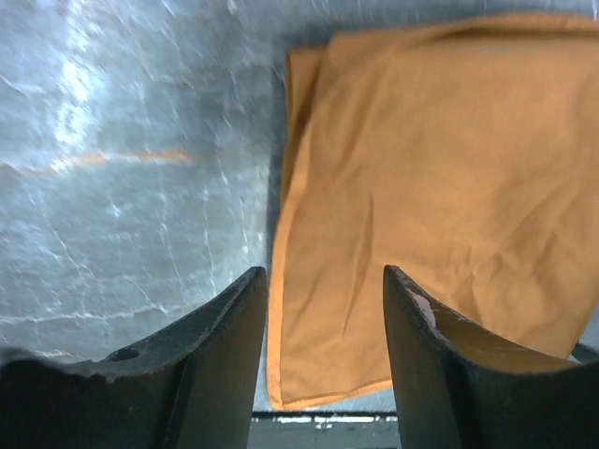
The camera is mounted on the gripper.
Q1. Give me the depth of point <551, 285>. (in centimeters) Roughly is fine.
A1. 27 centimeters

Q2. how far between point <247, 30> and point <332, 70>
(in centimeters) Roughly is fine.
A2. 4 centimeters

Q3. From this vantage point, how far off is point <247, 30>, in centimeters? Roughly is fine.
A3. 16 centimeters

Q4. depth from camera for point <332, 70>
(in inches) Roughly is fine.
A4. 7 inches

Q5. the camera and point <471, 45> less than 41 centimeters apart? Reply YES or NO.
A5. YES

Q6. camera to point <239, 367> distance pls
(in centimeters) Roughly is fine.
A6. 10 centimeters

